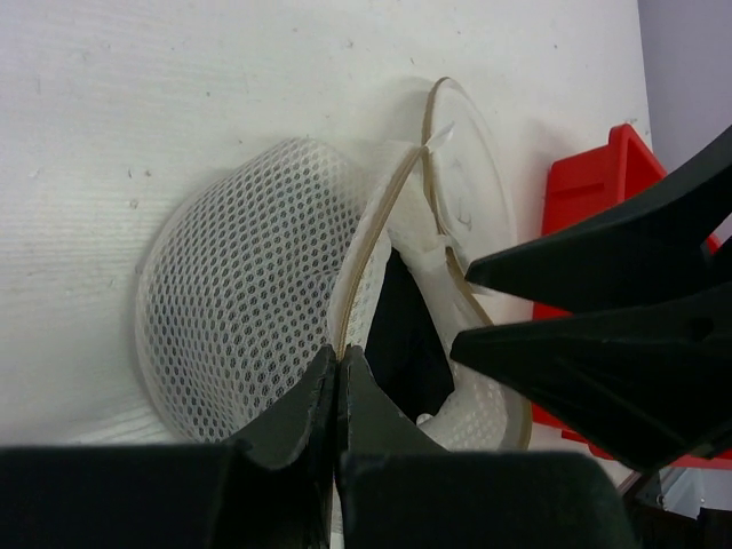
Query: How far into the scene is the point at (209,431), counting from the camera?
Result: 19.3 centimeters
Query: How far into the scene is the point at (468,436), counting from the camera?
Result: 20.5 centimeters
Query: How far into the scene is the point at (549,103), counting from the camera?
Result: 46.7 centimeters
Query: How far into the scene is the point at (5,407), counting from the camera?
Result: 17.0 centimeters
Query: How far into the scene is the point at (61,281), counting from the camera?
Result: 18.4 centimeters
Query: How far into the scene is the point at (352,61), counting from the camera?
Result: 29.4 centimeters
